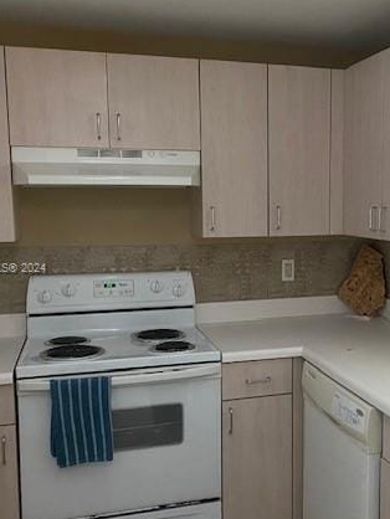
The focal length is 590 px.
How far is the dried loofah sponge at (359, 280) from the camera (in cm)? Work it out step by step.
Edges: (363, 244), (363, 316)
True size ≈ 38.6 cm
Apparent size = 316 - 244 = 72 px
Depth = focal length * true size / apparent size = 590 * 38.6 / 72 = 316.3 cm
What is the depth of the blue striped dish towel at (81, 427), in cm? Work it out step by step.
Edges: (81, 376), (81, 465)
True size ≈ 33.5 cm
Apparent size = 465 - 376 = 89 px
Depth = focal length * true size / apparent size = 590 * 33.5 / 89 = 222.1 cm
